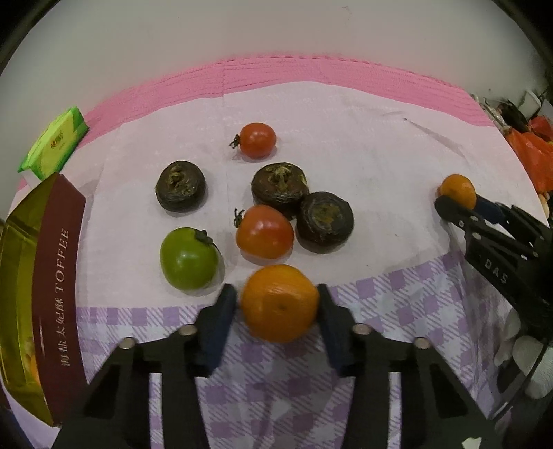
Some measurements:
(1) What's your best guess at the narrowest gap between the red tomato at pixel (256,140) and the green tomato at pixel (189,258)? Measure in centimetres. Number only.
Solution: 8.1
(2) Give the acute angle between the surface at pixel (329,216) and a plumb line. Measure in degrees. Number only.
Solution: 79
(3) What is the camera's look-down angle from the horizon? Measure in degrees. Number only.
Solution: 63
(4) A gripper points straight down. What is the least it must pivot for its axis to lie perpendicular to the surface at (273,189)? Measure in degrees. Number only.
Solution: 15
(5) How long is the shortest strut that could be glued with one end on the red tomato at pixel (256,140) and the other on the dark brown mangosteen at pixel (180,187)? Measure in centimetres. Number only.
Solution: 3.6
